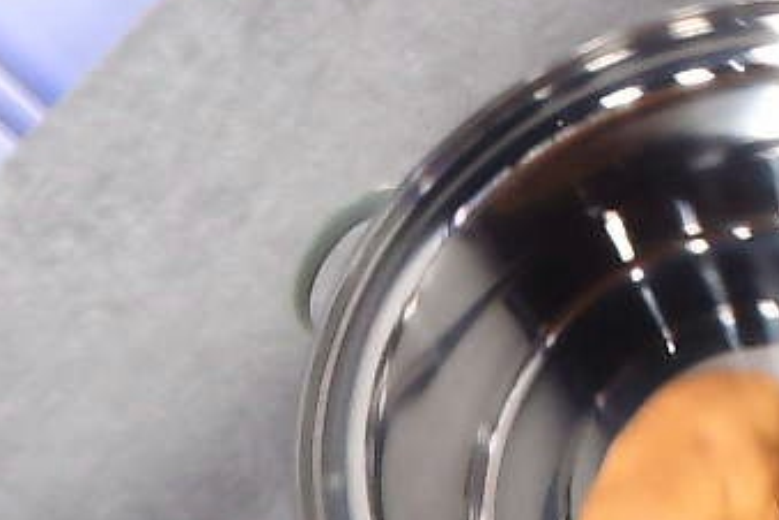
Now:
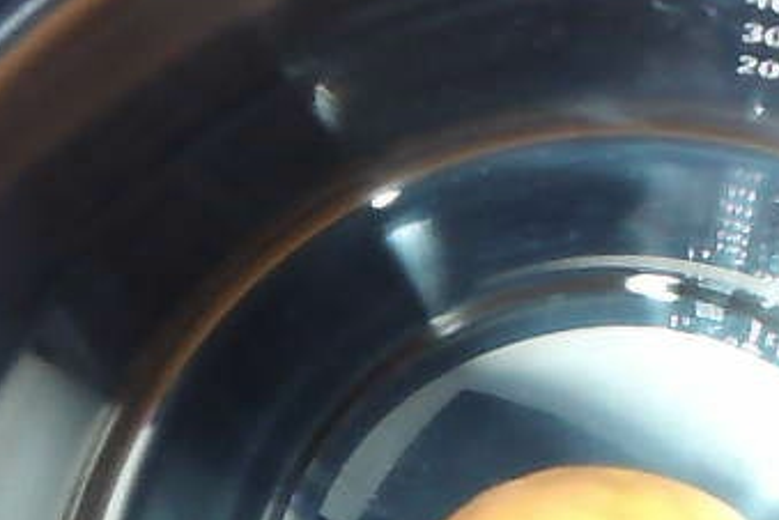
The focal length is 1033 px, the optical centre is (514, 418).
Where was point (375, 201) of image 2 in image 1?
[633, 276]
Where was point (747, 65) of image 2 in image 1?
out of view
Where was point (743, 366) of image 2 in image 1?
out of view
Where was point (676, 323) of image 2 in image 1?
out of view
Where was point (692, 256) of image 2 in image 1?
out of view
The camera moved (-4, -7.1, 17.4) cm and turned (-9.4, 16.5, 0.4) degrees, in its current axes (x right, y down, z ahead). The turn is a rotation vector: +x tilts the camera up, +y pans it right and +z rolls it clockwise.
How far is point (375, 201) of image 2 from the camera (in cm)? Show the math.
In image 1: (633, 276)
Lens distortion: small
Without the rotation = (633, 276) rotated by (9.4, -16.5, -0.4) degrees = (330, 95)
Disparity in y = 95 - 201 = -106 px
Pixels from centre = 95 - 418 = -323 px
Depth = (focal length * move down - pixels from centre * move ahead) / disparity = (1033 * (-7.1) - (-323) * 17.4) / (-106) = (-7334.3 - (-5620.2)) / (-106) = -1714.1 / (-106) = 16.2 cm
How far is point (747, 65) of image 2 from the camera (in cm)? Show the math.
In image 1: out of view, so can't triangulate
Depth by eye ~ 14.6 cm
